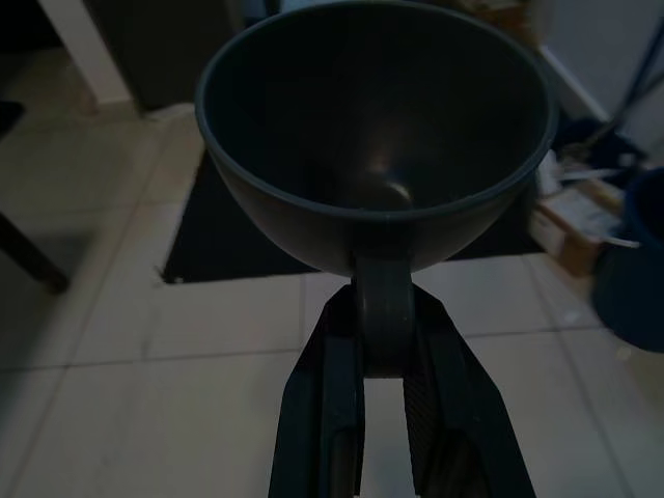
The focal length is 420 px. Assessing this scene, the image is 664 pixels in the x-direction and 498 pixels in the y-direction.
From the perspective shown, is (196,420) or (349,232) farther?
(196,420)

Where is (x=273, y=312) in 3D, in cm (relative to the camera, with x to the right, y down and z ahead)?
(-13.4, 15.2, 94.7)

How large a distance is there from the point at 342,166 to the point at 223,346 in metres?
0.82

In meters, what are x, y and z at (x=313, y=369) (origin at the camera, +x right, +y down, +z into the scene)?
(-0.003, 0.022, 0.075)

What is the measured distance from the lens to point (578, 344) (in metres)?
0.83

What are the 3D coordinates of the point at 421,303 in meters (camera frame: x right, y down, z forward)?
(0.019, 0.012, 0.088)

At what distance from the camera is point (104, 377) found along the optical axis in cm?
89.6

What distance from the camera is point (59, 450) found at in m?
0.81

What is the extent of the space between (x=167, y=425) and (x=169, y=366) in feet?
0.41

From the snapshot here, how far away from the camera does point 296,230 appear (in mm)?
94

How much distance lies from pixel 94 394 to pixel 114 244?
444 millimetres

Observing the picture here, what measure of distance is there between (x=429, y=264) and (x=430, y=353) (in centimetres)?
4.3

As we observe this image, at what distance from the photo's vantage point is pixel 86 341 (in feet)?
3.15

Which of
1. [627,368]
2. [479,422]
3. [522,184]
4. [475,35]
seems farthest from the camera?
[627,368]

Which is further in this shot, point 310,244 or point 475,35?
point 475,35

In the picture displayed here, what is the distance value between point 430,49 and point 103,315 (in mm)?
1070

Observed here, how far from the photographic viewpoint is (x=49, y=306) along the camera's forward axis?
3.436 ft

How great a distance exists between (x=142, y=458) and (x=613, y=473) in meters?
0.81

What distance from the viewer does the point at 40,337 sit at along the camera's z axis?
985 millimetres

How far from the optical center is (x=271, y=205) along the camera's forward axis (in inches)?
3.48

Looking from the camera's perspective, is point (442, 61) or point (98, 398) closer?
point (442, 61)

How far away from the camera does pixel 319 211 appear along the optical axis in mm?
82

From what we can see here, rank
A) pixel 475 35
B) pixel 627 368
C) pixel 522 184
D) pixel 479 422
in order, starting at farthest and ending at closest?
pixel 627 368 → pixel 475 35 → pixel 522 184 → pixel 479 422
